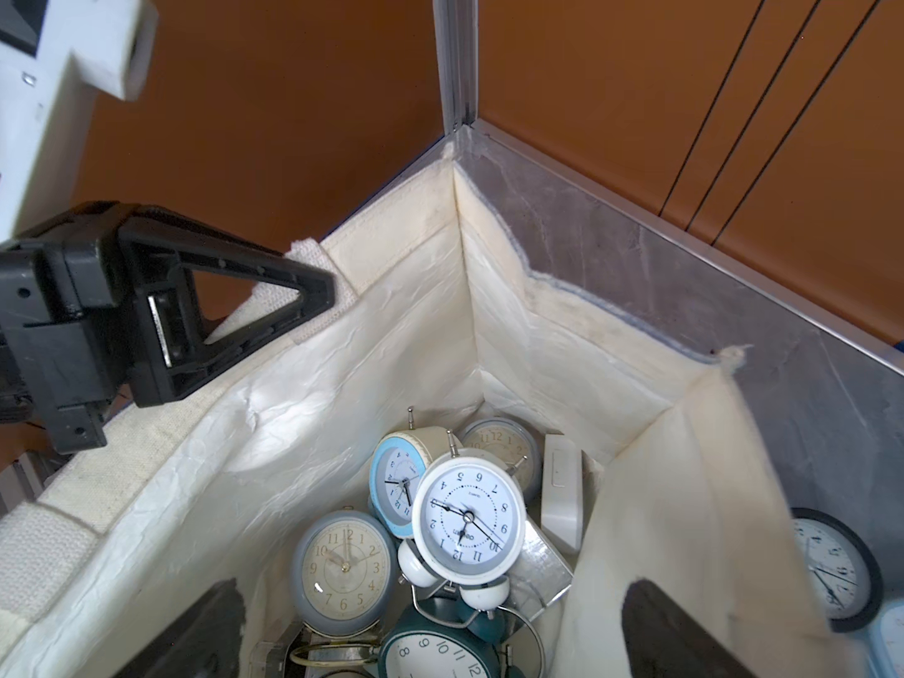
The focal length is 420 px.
How much left-right adjustment before the fingers are lined up with the alarm clock at (343, 559)? Answer in millimeters.

left: 74

Given the gripper's current pointing direction, how far ahead of the fingertips is the alarm clock at (343, 559)? Answer in millimeters.

173

